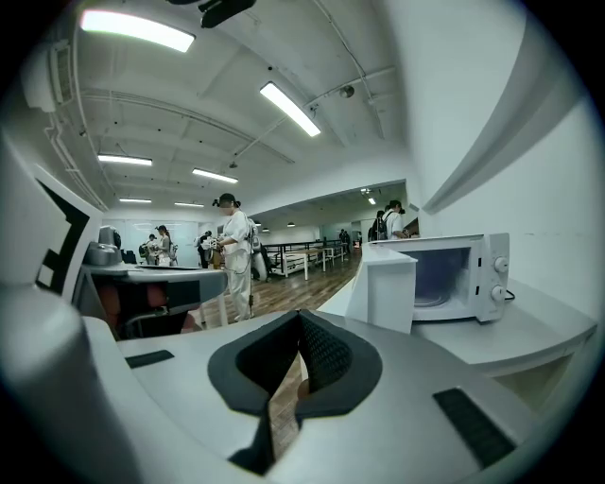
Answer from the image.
> What's the 3D distance point (192, 224) to point (200, 209), in feet?
2.5
> For this image, determine the depth of point (192, 224). [feet]
16.8
> Does point (321, 161) lie beyond 8 ft of the camera? (yes/no)
Yes.
> Checking: how far is point (214, 125) from my camera right now, in feet?
6.6
> Tell me: point (339, 215) or point (324, 168), which is nearer the camera?
point (324, 168)
> What is the distance between point (321, 161) and point (273, 229), measured point to point, in feet?
11.2
> From this vantage point, how far off is point (273, 229), in feet?
19.1
